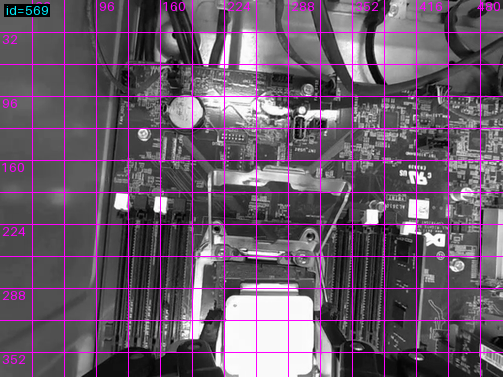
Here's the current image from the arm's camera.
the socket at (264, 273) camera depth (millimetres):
154
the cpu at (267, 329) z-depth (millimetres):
148
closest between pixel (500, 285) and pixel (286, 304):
pixel (286, 304)
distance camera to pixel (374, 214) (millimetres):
171
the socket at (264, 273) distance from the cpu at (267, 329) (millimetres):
26
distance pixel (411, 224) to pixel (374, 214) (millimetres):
21
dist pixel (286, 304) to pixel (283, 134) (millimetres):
97
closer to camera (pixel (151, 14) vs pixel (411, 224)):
pixel (411, 224)
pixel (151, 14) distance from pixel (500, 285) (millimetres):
280
